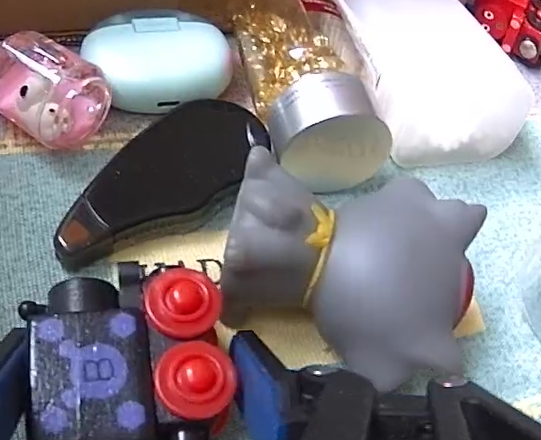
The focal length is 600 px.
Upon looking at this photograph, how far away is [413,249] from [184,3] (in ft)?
0.48

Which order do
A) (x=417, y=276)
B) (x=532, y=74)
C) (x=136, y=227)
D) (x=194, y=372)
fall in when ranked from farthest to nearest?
1. (x=532, y=74)
2. (x=136, y=227)
3. (x=417, y=276)
4. (x=194, y=372)

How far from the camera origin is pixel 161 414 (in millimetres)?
126

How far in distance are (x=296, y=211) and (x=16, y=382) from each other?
0.262 ft

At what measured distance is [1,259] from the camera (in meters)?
0.17

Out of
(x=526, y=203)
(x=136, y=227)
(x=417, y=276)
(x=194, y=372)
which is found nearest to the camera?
(x=194, y=372)

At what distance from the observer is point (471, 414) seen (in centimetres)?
9.4

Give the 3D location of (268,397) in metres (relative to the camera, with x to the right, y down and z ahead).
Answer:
(0.001, 0.034, 0.114)

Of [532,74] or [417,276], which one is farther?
[532,74]

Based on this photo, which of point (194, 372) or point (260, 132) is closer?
point (194, 372)

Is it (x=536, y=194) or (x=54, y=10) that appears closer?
(x=54, y=10)

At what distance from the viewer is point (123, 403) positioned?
0.12m

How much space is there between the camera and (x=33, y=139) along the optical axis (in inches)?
7.93

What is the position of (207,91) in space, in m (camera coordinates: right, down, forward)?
(-0.022, -0.047, 0.217)

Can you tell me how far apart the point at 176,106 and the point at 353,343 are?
11.1cm

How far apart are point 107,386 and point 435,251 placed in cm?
9.0

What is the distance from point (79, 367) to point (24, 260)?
62 millimetres

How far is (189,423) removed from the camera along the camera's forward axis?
12.7 centimetres

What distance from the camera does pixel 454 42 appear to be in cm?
22.4

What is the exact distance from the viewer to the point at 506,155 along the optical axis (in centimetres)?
25.3

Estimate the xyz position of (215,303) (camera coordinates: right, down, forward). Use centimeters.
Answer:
(-1.3, 2.0, 14.5)

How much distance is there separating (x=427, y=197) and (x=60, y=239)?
0.351 feet

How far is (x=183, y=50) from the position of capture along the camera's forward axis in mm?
214
